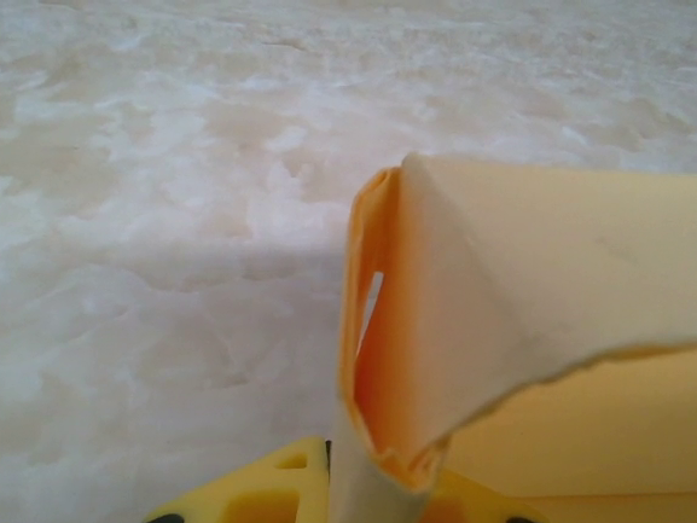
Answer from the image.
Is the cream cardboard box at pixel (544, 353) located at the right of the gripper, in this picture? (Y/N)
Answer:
Y
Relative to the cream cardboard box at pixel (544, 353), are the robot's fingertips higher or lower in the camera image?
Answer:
Lower.
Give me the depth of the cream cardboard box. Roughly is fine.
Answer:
45 mm.
